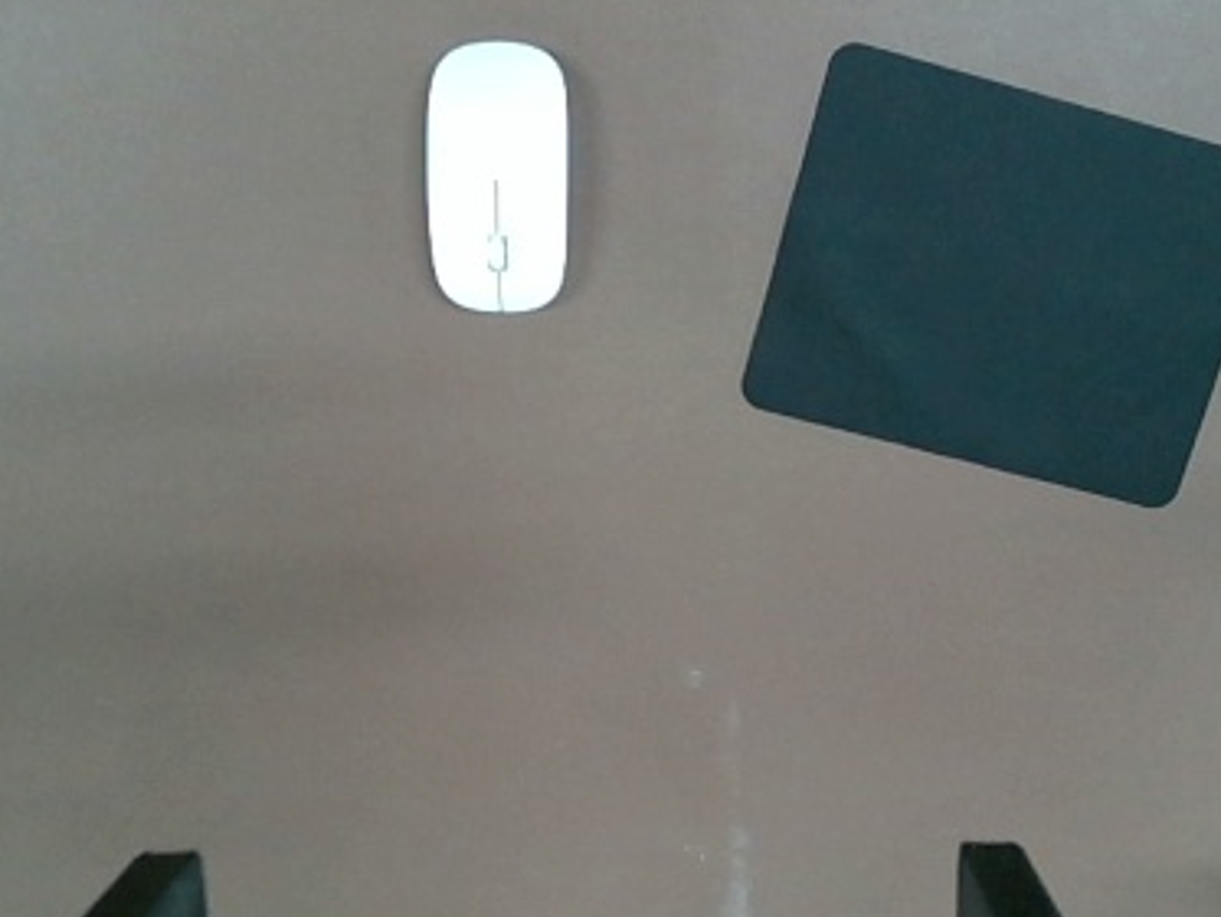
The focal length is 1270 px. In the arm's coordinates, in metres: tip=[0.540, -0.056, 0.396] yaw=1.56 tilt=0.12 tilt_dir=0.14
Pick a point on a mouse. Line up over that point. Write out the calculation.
Mouse: at (502, 99)
Where the gripper would land: (626, 338)
Gap right in the picture ~ -0.048 m
Gap up in the picture ~ 0.103 m
Picture right, in the arm's axes = (cos(yaw), sin(yaw)) = (cos(1.56), sin(1.56)) = (0.011, 1.000)
Picture up, in the arm's axes = (-sin(yaw), cos(yaw)) = (-1.000, 0.011)
Move = gap right * picture right + gap up * picture up = -0.048 * (0.011, 1.000) + 0.103 * (-1.000, 0.011) = (-0.104, -0.047) m
New position = tip + move = (0.540, -0.056) + (-0.104, -0.047) = (0.436, -0.103) m
Distance to move = sqrt((-0.104)**2 + (-0.047)**2) = 0.114 m
Lined up before the move (within 0.02 m)? 0.114 >= 0.02, so no
